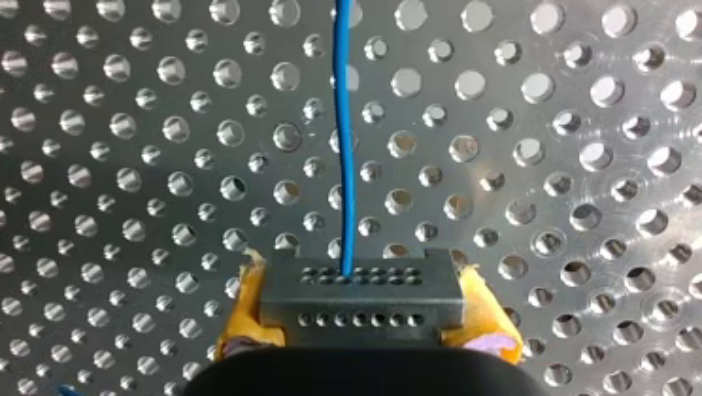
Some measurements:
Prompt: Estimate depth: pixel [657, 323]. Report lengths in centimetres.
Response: Around 19.2 cm.

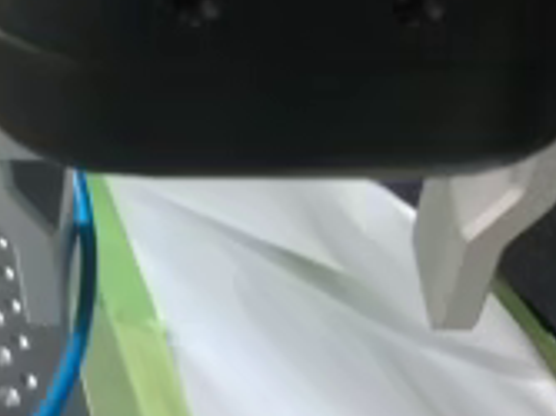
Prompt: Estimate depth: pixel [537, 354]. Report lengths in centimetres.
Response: Around 74.0 cm.

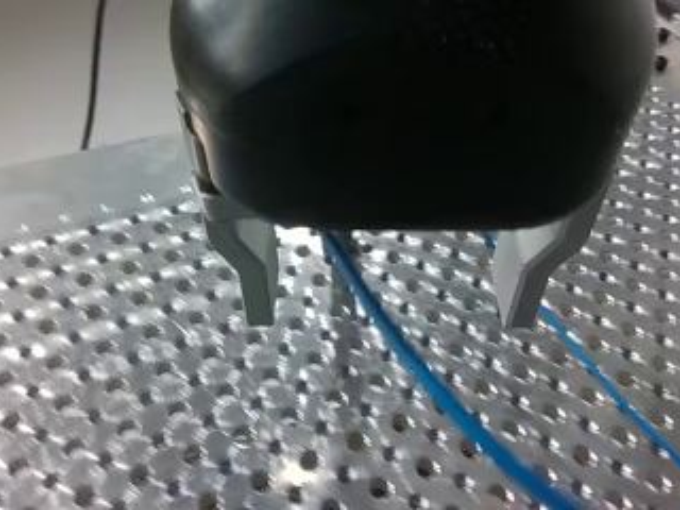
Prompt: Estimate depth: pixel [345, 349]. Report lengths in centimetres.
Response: Around 28.1 cm.

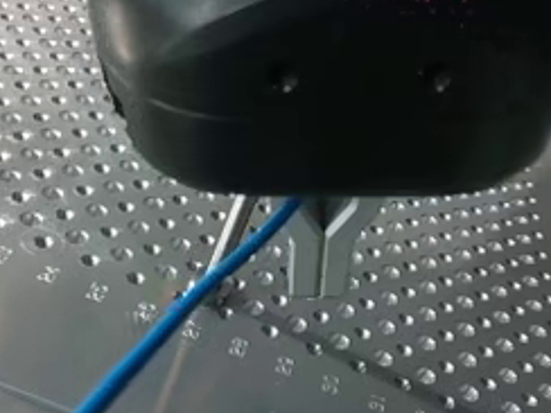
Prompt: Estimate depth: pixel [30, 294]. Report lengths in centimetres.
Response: Around 25.6 cm.

